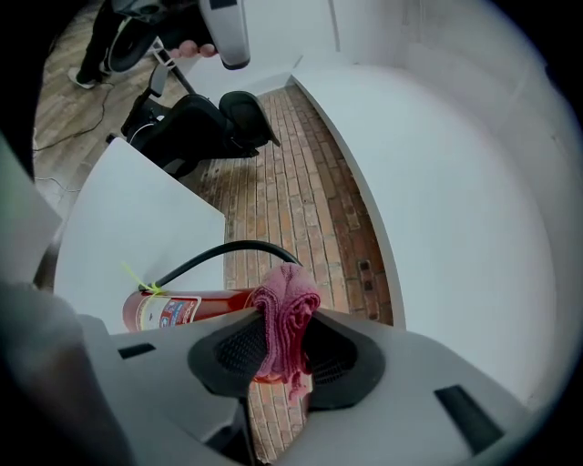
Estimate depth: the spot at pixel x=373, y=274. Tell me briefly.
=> Depth: 473 mm.
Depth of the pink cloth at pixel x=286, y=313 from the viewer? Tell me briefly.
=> Depth: 70 mm.
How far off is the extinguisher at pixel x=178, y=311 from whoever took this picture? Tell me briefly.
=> The camera is 154 mm from the extinguisher at pixel x=178, y=311.
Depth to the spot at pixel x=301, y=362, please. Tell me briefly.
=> The spot at pixel x=301, y=362 sits about 69 mm away.
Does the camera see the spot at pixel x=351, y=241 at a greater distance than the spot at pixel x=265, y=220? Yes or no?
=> no
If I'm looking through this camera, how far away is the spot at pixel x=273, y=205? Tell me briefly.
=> It's about 680 mm away.
